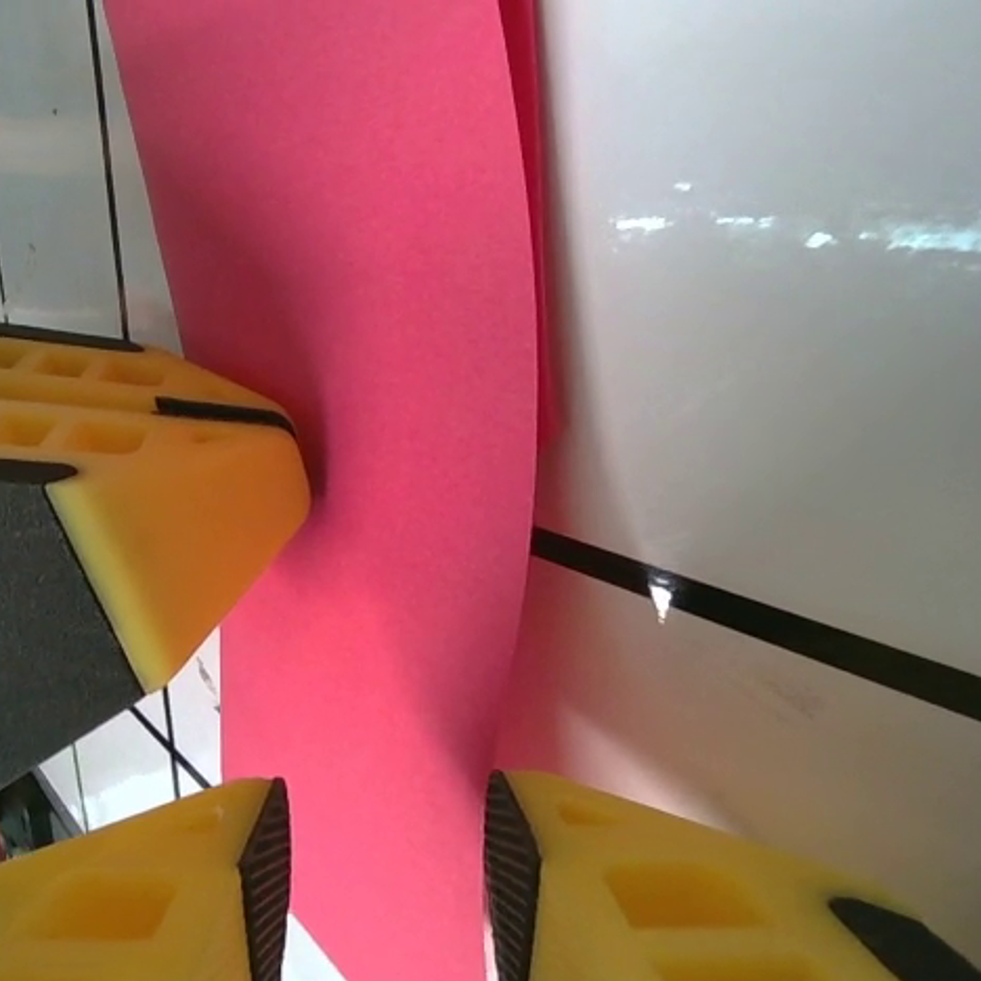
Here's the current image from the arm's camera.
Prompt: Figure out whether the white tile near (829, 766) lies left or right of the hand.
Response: right

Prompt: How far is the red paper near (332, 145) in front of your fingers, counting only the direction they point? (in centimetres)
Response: 6.2cm

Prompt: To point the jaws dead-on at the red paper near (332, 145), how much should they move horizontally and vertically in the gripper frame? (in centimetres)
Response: left by 0.8cm and up by 6.7cm

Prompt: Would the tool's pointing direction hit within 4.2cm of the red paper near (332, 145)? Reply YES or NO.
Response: NO

